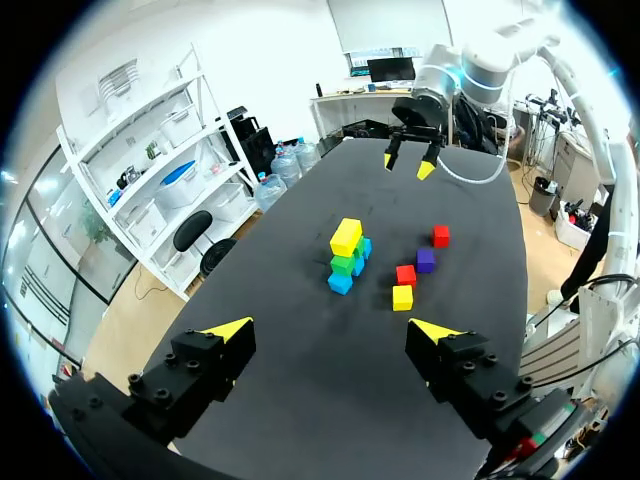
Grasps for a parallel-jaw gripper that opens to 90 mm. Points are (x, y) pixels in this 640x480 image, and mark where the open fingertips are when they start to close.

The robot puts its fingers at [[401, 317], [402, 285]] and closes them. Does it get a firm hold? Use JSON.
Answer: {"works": true}

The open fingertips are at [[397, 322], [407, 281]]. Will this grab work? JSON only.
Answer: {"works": true}

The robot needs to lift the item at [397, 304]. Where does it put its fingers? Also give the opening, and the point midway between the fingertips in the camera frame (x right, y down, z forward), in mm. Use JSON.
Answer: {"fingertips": [[386, 301], [417, 300]], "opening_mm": 52, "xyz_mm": [119, 93, 322]}

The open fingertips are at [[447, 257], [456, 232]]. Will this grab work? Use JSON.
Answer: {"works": false, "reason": "slips"}

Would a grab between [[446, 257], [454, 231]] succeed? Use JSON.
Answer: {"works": false, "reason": "slips"}

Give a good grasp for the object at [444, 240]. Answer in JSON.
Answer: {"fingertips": [[427, 239], [451, 240]]}

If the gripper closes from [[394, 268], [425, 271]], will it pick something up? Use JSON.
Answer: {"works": false, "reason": "finger_hits_object"}

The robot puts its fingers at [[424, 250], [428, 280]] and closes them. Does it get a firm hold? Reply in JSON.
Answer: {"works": true}

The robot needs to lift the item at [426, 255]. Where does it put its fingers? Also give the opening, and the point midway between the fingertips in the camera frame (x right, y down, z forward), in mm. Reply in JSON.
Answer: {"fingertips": [[410, 264], [437, 264]], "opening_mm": 52, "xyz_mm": [172, 36, 357]}

